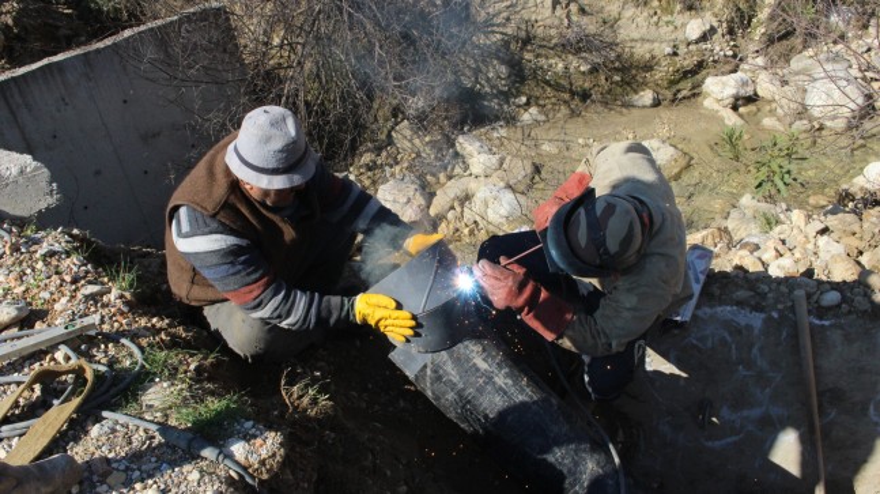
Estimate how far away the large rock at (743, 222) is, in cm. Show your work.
Opposite edges: (729, 232), (758, 221)
Physical size ≈ 22.8 cm
Size in the image = √((758 − 729)² + (232 − 221)²) = 31 px
Focal length ≈ 690 px
Depth = focal length × physical size ÷ size in the image = 690 × 22.8 ÷ 31 = 507.5 cm
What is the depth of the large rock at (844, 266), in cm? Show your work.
Opposite edges: (826, 268), (862, 268)
Physical size ≈ 20.6 cm
Size in the image = 862 − 826 = 36 px
Depth = focal length × physical size ÷ size in the image = 690 × 20.6 ÷ 36 = 394.8 cm
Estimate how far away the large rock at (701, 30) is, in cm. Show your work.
Opposite edges: (684, 27), (713, 27)
Physical size ≈ 26.9 cm
Size in the image = 713 − 684 = 29 px
Depth = focal length × physical size ÷ size in the image = 690 × 26.9 ÷ 29 = 640.0 cm
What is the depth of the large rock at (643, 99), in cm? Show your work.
Opposite edges: (623, 101), (659, 99)
Physical size ≈ 33.6 cm
Size in the image = √((659 − 623)² + (101 − 99)²) = 36 px
Depth = focal length × physical size ÷ size in the image = 690 × 33.6 ÷ 36 = 644.0 cm
